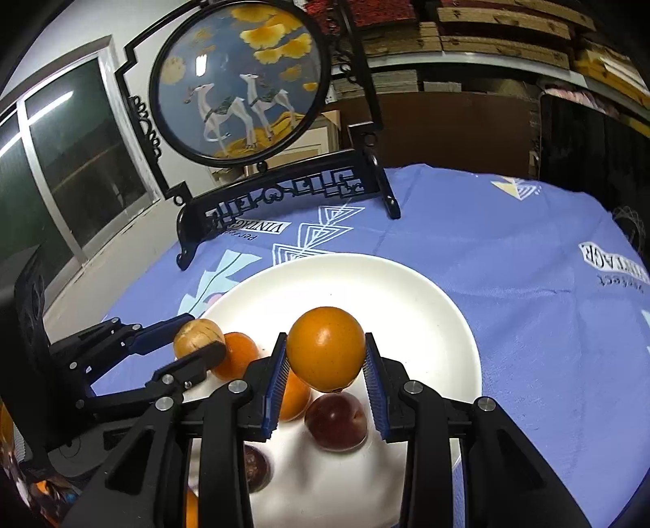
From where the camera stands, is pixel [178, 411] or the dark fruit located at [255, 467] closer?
pixel [178, 411]

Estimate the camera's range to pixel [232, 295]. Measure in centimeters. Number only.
25.4

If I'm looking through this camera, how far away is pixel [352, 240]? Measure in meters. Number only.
0.335

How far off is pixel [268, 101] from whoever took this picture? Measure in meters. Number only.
0.299

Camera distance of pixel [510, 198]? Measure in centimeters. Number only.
31.5

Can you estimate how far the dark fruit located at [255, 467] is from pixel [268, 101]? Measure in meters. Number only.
0.426

